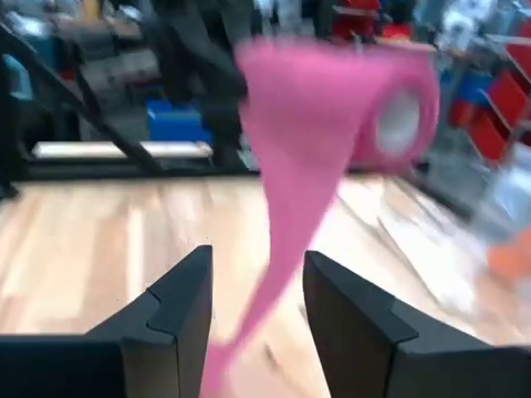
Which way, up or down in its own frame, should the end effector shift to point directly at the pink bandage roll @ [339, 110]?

Move up.

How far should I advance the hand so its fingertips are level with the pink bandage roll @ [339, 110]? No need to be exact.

Estimated 3 cm.

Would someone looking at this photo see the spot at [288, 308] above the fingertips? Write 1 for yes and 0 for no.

0.

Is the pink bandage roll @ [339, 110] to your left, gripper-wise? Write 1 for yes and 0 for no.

0

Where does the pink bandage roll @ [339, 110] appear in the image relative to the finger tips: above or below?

In the image, the pink bandage roll @ [339, 110] is above the finger tips.

